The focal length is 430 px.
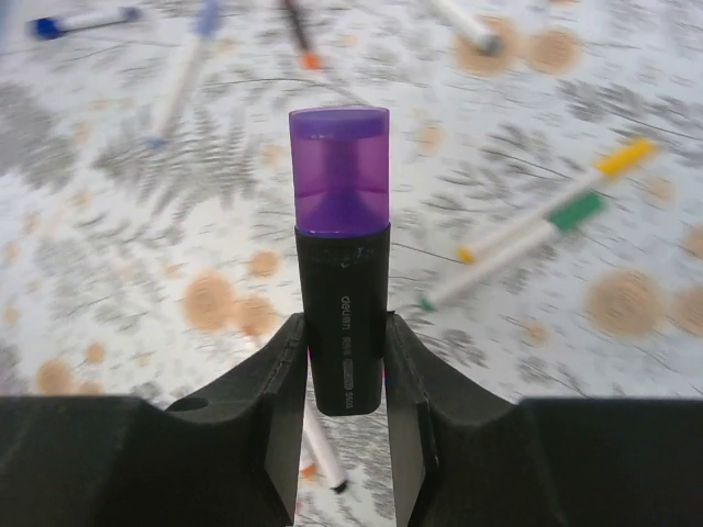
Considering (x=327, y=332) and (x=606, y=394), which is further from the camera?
(x=606, y=394)

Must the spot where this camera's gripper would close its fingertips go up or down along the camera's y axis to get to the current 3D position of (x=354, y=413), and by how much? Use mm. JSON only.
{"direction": "down", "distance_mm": 30}

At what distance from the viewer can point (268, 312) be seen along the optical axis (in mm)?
314

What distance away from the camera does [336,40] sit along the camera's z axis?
0.305m

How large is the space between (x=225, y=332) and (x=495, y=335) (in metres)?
0.193

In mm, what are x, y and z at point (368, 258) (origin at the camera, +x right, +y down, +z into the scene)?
(5, -3, 119)

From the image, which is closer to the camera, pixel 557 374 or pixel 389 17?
pixel 557 374

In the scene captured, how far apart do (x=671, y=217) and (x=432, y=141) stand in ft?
0.481

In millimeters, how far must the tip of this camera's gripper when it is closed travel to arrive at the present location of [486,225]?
158

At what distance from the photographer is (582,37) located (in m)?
0.260

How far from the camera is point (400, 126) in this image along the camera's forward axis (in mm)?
290

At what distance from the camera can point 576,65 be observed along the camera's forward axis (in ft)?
0.854

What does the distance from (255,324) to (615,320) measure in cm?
23.5

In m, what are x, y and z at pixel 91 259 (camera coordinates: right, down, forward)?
(-0.220, -0.007, 0.363)

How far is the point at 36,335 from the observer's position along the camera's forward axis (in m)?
0.378

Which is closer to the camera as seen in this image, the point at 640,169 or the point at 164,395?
the point at 640,169

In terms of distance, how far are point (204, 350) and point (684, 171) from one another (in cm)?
33.5

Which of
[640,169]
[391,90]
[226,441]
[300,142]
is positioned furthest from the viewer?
[391,90]

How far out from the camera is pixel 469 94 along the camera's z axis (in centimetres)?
27.8

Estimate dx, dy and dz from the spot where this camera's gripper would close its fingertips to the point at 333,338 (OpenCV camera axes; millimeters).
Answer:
(-4, 2, -18)

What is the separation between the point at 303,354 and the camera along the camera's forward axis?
117 mm

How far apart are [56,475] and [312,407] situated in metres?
0.283

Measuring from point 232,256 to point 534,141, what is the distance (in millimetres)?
222

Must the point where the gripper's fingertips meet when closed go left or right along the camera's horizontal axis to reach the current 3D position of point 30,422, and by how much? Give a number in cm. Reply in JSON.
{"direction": "left", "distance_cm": 2.4}

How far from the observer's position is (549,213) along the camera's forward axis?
0.262 meters

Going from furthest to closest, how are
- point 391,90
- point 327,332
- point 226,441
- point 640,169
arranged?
point 391,90 → point 640,169 → point 327,332 → point 226,441

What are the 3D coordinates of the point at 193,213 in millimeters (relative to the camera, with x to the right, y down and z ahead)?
(-123, -43, 335)
